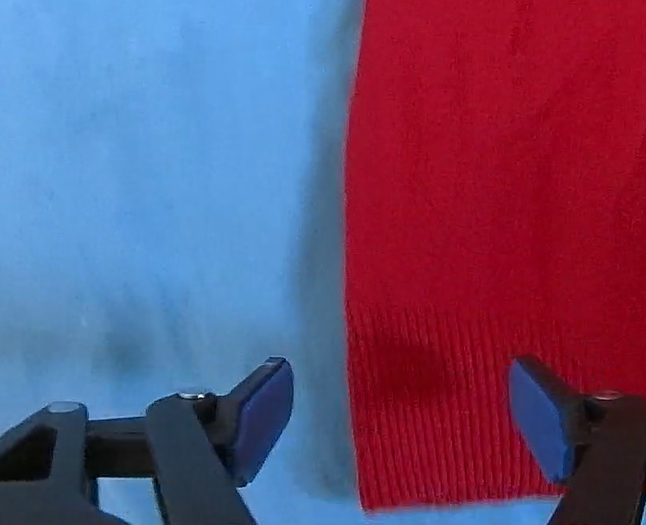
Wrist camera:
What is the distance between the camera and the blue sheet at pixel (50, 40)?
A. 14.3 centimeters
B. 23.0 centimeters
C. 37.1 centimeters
B.
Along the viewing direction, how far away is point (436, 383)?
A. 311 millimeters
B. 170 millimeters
B.
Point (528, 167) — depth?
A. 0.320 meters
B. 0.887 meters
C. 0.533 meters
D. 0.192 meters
D.
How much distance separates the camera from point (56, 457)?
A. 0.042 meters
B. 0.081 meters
B.
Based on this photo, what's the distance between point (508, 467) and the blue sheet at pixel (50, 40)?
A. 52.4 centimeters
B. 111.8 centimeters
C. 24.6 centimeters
C.
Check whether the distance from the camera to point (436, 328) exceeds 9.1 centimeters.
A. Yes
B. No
A.
